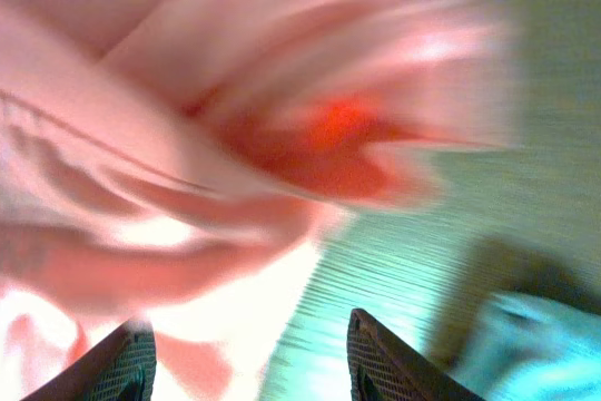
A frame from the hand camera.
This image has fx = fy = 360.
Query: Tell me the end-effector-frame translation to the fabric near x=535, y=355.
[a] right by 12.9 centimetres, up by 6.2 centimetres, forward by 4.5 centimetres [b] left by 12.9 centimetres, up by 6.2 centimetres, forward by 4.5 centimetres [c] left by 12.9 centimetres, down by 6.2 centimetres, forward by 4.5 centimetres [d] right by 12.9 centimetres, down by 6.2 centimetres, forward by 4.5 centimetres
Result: [d]
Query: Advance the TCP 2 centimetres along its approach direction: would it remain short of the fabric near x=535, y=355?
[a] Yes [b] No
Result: [a]
